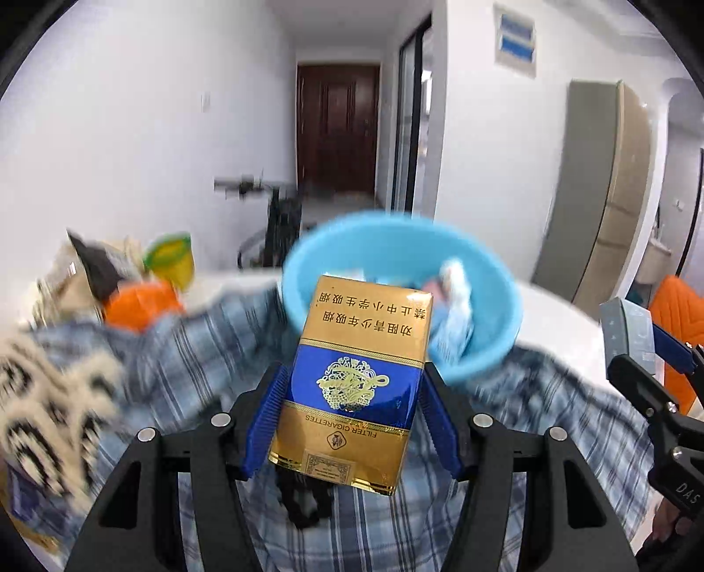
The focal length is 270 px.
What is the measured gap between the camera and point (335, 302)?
11.7cm

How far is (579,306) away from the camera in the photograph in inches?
49.53

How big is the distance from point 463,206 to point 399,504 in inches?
62.16

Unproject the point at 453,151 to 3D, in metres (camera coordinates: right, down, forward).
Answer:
(0.571, -0.807, 1.269)

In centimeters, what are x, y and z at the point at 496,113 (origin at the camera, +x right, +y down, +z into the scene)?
(82.1, -104.0, 110.3)

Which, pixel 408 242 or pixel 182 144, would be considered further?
pixel 182 144

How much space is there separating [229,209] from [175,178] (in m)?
0.561

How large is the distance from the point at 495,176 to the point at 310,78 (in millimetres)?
2905

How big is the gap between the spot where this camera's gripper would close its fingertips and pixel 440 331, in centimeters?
20.6

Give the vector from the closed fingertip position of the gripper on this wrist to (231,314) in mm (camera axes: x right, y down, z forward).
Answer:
(-124, -16, 129)

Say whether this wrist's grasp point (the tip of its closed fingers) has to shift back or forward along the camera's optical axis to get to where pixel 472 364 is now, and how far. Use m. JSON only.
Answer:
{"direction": "forward", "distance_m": 0.090}

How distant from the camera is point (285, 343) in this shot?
0.354m

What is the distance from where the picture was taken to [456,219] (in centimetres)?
150.0

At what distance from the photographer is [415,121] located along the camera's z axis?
6.623 feet

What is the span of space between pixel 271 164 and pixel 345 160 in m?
1.550

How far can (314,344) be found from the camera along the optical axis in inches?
4.38

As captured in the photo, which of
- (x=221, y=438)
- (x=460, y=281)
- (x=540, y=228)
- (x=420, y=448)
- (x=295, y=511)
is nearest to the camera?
(x=221, y=438)

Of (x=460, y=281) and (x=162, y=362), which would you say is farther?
(x=460, y=281)

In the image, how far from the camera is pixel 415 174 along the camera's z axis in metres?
2.316

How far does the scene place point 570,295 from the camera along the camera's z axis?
1308 millimetres

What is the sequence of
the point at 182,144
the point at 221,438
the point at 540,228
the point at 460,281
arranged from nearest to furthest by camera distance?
the point at 221,438 < the point at 460,281 < the point at 182,144 < the point at 540,228

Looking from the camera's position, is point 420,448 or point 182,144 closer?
point 420,448

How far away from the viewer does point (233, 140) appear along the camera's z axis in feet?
4.057

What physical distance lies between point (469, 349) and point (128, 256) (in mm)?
604

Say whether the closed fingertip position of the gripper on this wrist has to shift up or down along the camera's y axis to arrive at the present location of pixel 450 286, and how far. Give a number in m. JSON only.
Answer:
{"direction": "up", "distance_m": 0.048}

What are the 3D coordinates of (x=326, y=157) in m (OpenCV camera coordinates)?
(-0.339, -1.903, 3.346)

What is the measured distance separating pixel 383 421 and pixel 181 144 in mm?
1122
